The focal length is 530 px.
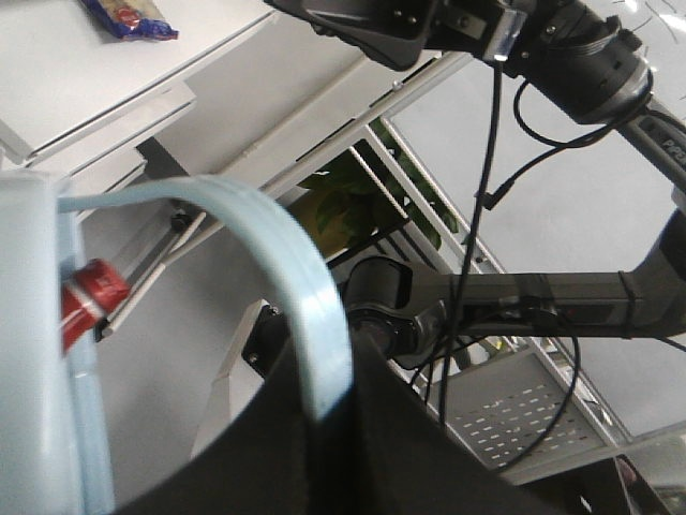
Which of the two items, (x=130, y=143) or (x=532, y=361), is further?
(x=532, y=361)

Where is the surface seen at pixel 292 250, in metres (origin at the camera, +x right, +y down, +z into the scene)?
(-0.007, 0.003, 0.093)

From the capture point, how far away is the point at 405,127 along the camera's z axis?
1158mm

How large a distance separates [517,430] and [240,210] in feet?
5.34

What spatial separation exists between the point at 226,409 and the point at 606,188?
0.96 metres

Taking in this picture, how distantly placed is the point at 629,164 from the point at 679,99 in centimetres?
16.5

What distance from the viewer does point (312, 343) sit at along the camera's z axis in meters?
0.09

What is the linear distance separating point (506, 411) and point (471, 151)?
2.569 ft

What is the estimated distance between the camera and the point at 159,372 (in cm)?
136.7

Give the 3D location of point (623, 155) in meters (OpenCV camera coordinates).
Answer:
(0.600, -0.163, 1.085)

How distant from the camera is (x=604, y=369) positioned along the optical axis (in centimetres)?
127.4

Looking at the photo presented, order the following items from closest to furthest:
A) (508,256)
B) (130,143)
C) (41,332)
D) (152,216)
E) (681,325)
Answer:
(41,332) < (681,325) < (130,143) < (508,256) < (152,216)

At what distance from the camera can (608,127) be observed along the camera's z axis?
380mm

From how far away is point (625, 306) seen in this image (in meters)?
0.44

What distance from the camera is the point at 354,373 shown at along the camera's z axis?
0.10 metres

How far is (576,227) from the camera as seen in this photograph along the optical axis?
1.18 meters

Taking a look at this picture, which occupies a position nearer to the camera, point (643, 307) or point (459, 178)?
point (643, 307)
